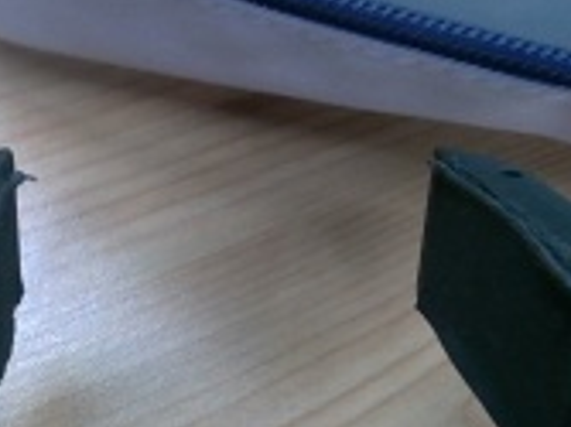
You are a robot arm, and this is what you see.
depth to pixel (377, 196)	15 centimetres
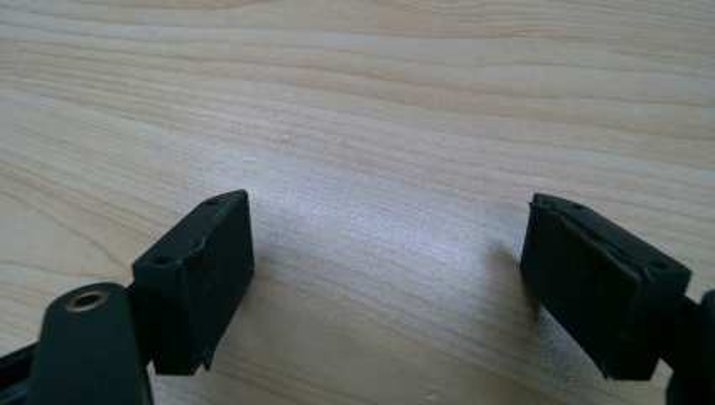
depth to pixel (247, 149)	12 centimetres
